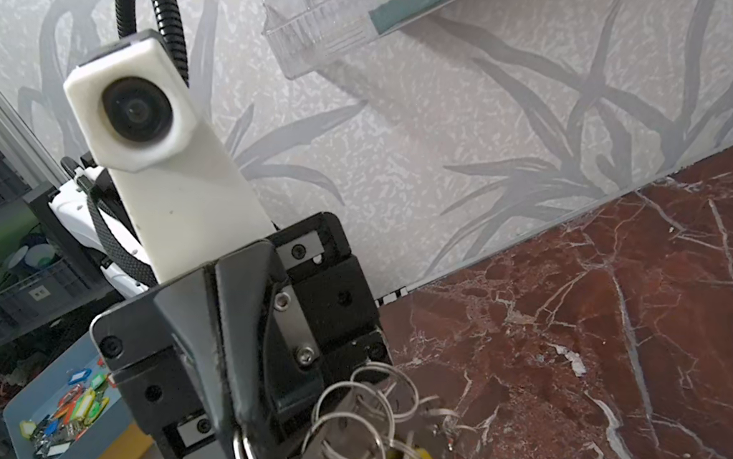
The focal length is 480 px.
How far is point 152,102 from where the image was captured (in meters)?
0.16

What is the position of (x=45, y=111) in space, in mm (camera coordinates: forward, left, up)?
(652, 436, 148)

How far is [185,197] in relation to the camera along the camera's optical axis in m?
0.18

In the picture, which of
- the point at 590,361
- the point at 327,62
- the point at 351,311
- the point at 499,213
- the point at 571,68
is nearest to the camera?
the point at 351,311

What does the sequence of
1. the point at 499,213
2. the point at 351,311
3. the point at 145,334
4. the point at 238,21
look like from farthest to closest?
the point at 499,213, the point at 238,21, the point at 351,311, the point at 145,334

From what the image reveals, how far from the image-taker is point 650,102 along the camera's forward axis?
723mm

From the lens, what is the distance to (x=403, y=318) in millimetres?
680

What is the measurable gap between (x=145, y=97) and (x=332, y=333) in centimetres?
10.6

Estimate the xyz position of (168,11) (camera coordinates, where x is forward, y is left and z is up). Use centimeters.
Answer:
(20.6, 8.3, 8.4)

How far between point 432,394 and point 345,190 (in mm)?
320

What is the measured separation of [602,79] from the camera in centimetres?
70.4

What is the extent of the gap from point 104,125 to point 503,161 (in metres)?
0.66

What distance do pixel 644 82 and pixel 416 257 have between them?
398mm

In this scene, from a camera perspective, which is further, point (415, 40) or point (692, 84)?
point (692, 84)

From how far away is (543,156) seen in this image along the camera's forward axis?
2.445 feet

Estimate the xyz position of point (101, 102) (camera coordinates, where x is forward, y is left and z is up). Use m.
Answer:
(0.152, 0.084, 0.037)

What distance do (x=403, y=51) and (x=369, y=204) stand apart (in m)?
0.21

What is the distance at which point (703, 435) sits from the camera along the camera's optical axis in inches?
15.86

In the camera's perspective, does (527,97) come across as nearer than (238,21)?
No

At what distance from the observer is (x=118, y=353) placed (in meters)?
0.17

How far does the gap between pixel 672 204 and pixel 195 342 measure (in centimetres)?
66.3

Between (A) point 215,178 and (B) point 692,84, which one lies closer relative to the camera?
(A) point 215,178

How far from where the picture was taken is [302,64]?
54.4cm
